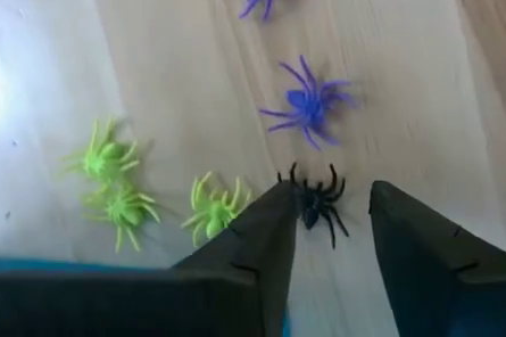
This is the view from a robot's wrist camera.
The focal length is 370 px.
Distance from the claw tips to the tiny black spiky plastic spider near 317,198 is estimated at 0.031 m.
